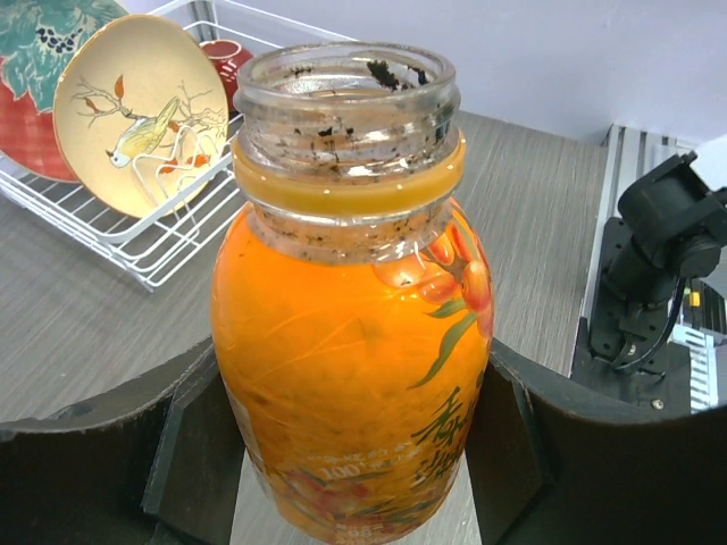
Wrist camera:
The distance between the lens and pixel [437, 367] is 81 mm.
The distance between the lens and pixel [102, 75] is 411 mm.
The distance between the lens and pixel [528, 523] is 83 mm.
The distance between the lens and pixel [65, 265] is 489 mm.
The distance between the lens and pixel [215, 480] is 103 mm.
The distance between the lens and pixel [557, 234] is 529 mm.
